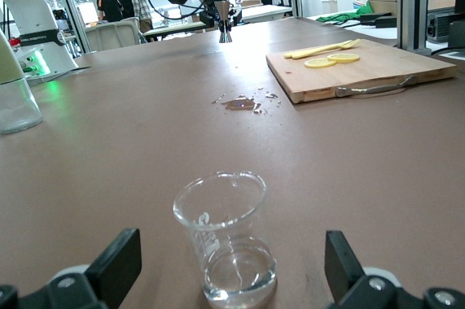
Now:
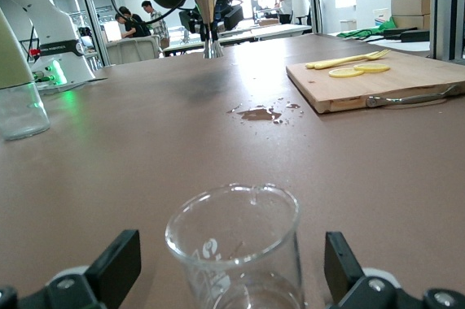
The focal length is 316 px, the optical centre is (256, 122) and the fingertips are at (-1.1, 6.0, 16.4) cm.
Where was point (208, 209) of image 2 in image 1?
[201, 191]
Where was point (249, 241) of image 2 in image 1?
[232, 213]
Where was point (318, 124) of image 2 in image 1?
[293, 114]
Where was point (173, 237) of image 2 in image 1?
[178, 211]
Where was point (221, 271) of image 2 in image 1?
[213, 232]
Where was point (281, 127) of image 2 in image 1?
[260, 117]
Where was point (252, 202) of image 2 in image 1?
[234, 184]
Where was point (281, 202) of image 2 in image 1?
[254, 184]
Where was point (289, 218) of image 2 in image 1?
[259, 195]
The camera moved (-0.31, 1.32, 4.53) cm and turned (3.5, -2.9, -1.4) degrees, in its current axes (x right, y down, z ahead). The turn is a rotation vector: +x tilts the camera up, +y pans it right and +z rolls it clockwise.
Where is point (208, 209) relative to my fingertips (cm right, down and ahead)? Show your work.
Same point in image 1: (201, 191)
Lens distortion: small
Corrected for the turn = (201, 191) rotated by (-3.5, 2.9, 1.4) degrees = (215, 210)
Shift in x = 215 - 208 = 7 px, too small to triangulate
Estimated depth ≈ 18.5 cm
Right of the camera = (x - centre x) * depth / focal length = (208 - 256) * 18.5 / 316 = -2.8 cm
Down from the camera = (y - centre y) * depth / focal length = (209 - 122) * 18.5 / 316 = 5.1 cm
Offset = (right, down, depth) - fingertips = (-2.8, 5.1, 18.5) - (-1.1, 6.0, 16.4) = (-1.7, -0.9, 2.1) cm
Between the fingers? no
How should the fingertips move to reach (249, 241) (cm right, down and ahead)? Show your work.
Same point in image 1: (232, 213)
Lens distortion: small
Corrected for the turn = (232, 213) rotated by (-3.5, 2.9, 1.4) degrees = (245, 234)
Shift in y = 234 - 241 = -7 px, too small to triangulate
Estimated depth ≈ 17.9 cm
Right of the camera = (x - centre x) * depth / focal length = (249 - 256) * 17.9 / 316 = -0.4 cm
Down from the camera = (y - centre y) * depth / focal length = (241 - 122) * 17.9 / 316 = 6.7 cm
Offset = (right, down, depth) - fingertips = (-0.4, 6.7, 17.9) - (-1.1, 6.0, 16.4) = (0.7, 0.7, 1.5) cm
Between the fingers? maybe
